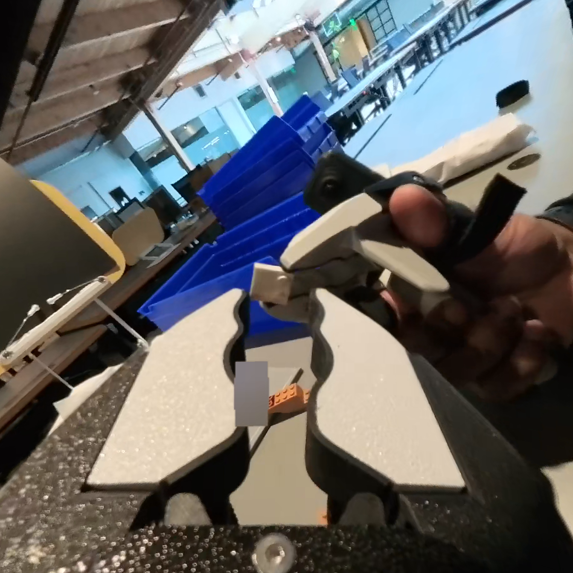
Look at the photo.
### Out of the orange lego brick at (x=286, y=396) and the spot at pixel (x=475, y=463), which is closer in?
That would be the spot at pixel (x=475, y=463).

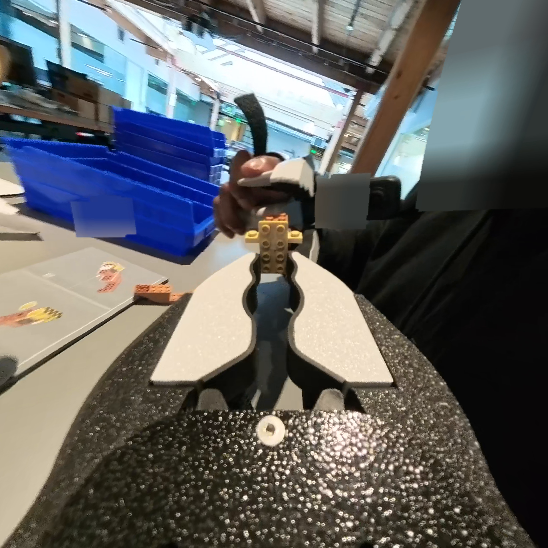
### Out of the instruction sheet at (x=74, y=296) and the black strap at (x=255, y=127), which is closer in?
That would be the black strap.

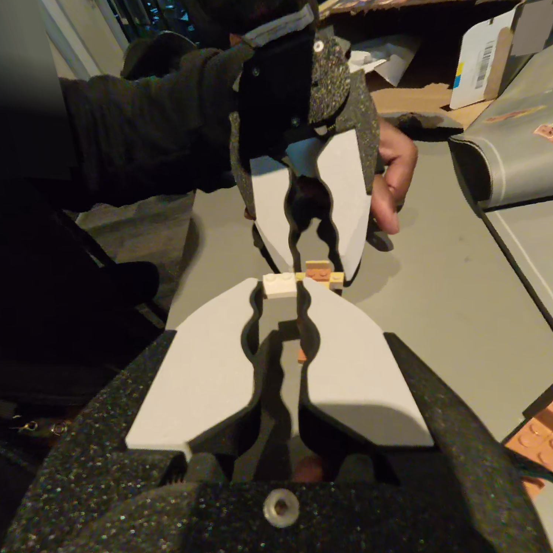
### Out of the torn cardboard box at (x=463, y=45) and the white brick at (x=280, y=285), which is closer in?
That would be the white brick.

